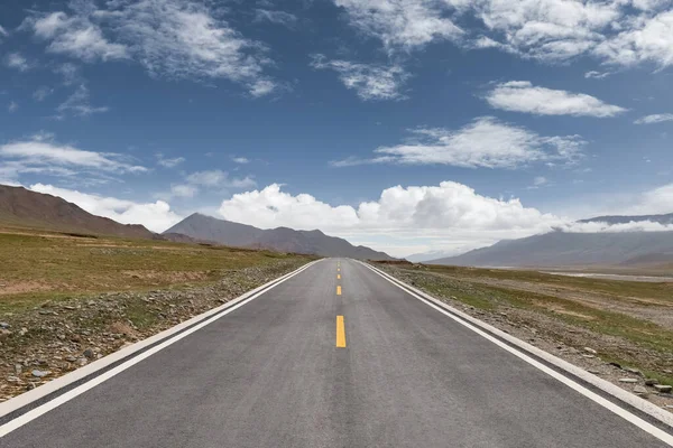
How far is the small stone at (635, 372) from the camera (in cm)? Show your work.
Endpoints: (624, 367), (644, 375)
Actual size ~ 41.1 cm
Apparent size = sqrt((644 - 624)**2 + (375 - 367)**2) = 22 px
Focal length ~ 440 px
Depth = focal length * actual size / apparent size = 440 * 41.1 / 22 = 822.0 cm
